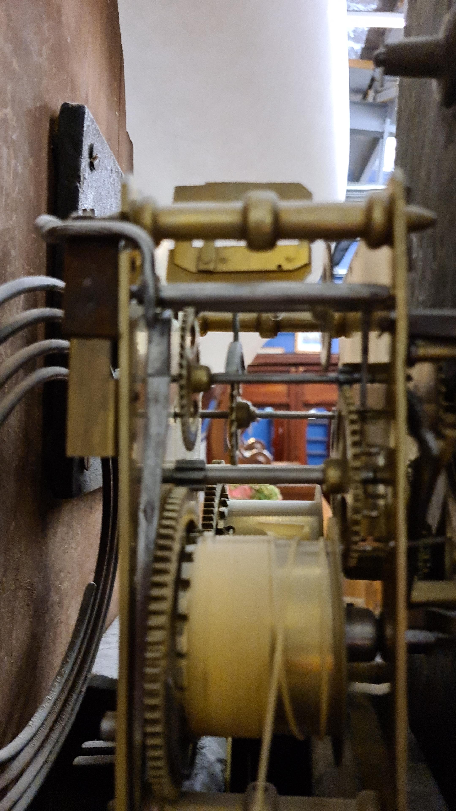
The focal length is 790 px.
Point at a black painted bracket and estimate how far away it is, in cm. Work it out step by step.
Position in the image: (72, 197)
Opposite edges: (62, 495), (85, 109)
Size in the image = sqrt((85 - 62)^2 + (495 - 109)^2) = 387 px
Real size ≈ 12.0 cm
Depth = focal length * real size / size in the image = 790 * 12.0 / 387 = 24.5 cm
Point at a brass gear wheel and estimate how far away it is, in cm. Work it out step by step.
Position in the image: (163, 653)
Opposite edges: (160, 799), (173, 487)
Size in the image = sqrt((173 - 160)^2 + (799 - 487)^2) = 312 px
Real size ≈ 7.0 cm
Depth = focal length * real size / size in the image = 790 * 7.0 / 312 = 17.7 cm
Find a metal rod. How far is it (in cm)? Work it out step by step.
Position in the image: (279, 221)
Opposite edges: (133, 214), (432, 219)
Size in the image = sqrt((432 - 133)^2 + (219 - 214)^2) = 299 px
Real size ≈ 6.8 cm
Depth = focal length * real size / size in the image = 790 * 6.8 / 299 = 18.0 cm
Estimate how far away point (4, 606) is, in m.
0.218
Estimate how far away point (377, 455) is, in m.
0.189
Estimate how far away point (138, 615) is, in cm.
17.6
